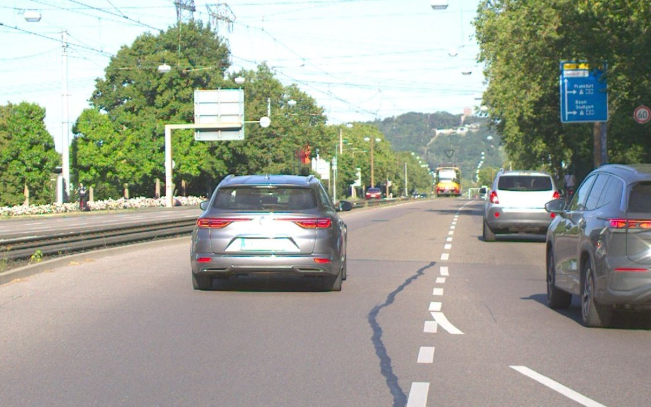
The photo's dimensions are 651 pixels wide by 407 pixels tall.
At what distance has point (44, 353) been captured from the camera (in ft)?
53.1

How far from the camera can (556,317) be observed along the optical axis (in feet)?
68.4

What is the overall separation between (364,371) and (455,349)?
2.12 meters

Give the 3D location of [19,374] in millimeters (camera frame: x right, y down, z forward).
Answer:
(-2228, 1239, 14478)

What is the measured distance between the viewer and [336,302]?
73.3ft

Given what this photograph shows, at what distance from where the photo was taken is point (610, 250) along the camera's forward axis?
19.3 m

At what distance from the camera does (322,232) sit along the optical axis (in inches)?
916

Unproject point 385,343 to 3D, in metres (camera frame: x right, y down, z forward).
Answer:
(0.53, 1.21, 17.44)

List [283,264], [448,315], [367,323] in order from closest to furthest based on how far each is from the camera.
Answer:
[367,323]
[448,315]
[283,264]

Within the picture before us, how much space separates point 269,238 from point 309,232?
1.52 feet

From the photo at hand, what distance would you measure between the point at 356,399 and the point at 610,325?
6530 mm

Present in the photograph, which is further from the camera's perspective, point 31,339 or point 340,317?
point 340,317

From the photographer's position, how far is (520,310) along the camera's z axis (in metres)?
22.3

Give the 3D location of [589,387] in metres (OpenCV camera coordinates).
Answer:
(1.88, 1.31, 14.33)

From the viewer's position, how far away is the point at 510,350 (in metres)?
17.1

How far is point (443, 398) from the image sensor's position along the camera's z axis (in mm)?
13284

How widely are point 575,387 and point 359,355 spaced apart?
2593mm

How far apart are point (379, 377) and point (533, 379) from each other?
1.16 m

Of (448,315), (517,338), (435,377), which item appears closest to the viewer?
(435,377)

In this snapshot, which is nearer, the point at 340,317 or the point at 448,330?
the point at 448,330

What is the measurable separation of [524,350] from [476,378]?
2619mm

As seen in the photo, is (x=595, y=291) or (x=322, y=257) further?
(x=322, y=257)

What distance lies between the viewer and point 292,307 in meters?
21.7
